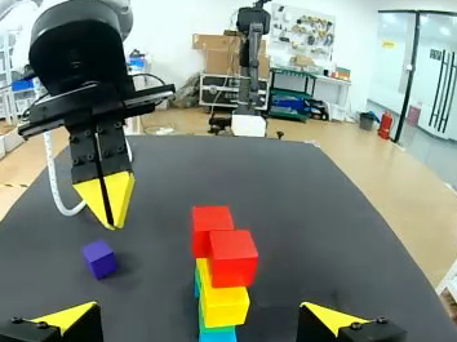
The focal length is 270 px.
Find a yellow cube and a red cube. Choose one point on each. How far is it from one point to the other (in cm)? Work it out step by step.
Yellow cube: pixel (225, 305), depth ≈ 18.2 cm
Red cube: pixel (234, 256), depth ≈ 17.9 cm
Offset in the image plane ≈ 3.6 cm
Depth offset = 18.2 - 17.9 = 0.3 cm
Total distance = sqrt(offset in the image plane^2 + depth offset^2) = sqrt(3.6^2 + 0.3^2) = 3.6 cm
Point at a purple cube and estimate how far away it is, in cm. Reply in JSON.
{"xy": [100, 256], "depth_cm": 28.9}
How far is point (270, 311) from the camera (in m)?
0.276
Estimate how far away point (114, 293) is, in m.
0.282
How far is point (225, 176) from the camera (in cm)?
52.2
